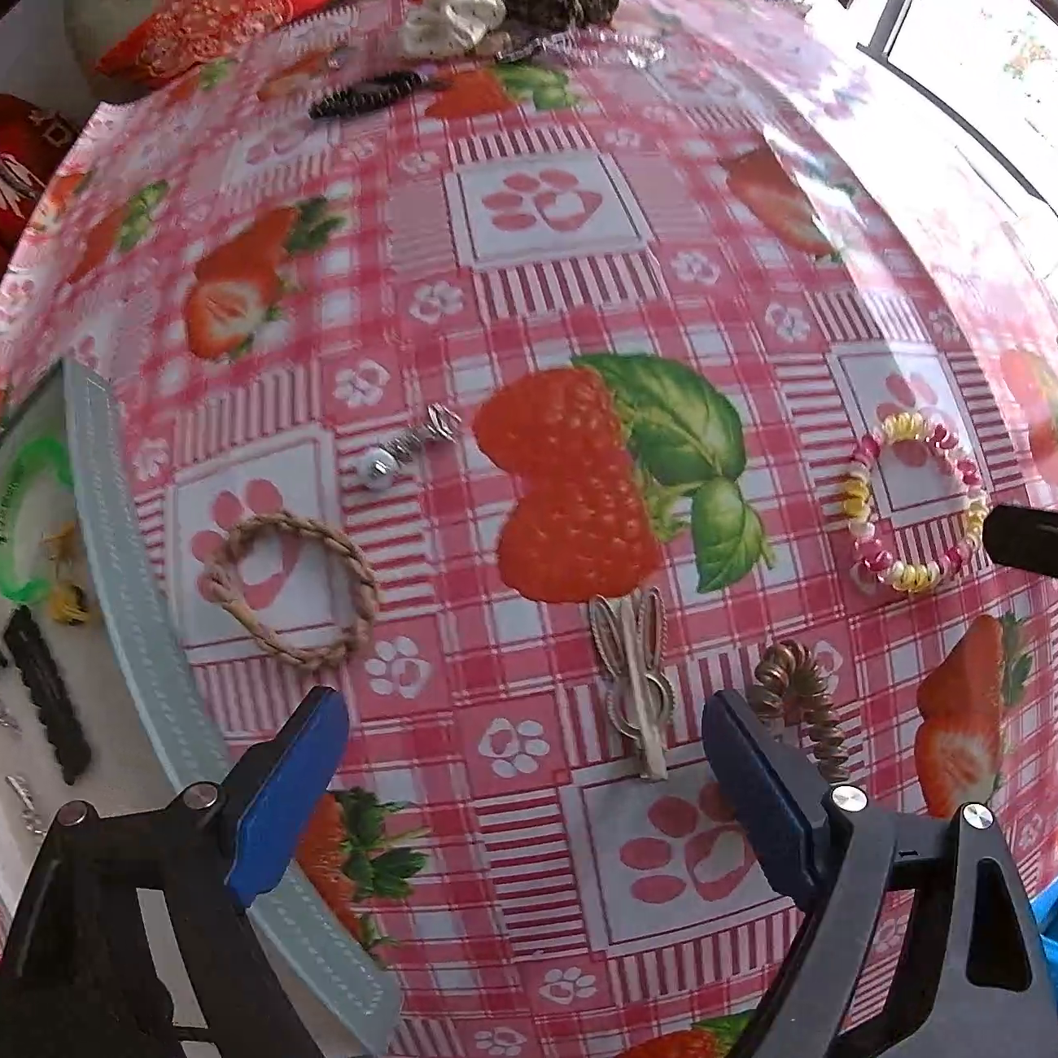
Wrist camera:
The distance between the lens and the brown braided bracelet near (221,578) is 148 millimetres.
